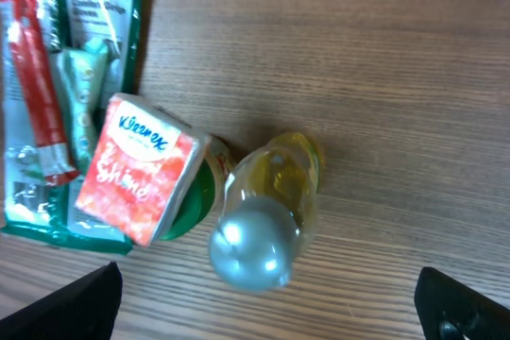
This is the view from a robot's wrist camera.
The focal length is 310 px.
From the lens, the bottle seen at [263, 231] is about 10.4 centimetres away.
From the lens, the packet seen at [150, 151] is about 16.5 centimetres away.
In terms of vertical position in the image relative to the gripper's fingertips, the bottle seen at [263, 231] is further up.
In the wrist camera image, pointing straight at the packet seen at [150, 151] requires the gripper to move up.
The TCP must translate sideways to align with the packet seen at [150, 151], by 6.4 centimetres to the left.
